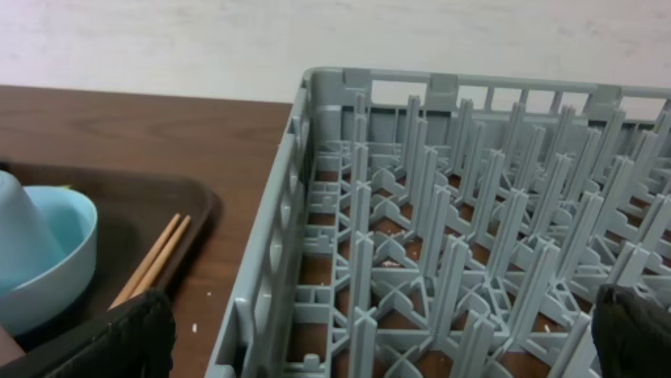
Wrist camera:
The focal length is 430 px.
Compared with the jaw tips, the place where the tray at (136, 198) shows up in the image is higher.
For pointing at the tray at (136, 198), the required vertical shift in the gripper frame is down.
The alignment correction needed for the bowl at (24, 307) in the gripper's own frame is 0.214 m to the left and 0.113 m down.
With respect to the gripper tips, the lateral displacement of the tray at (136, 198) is 0.220 m to the left.
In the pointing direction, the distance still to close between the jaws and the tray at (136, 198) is 0.270 m.
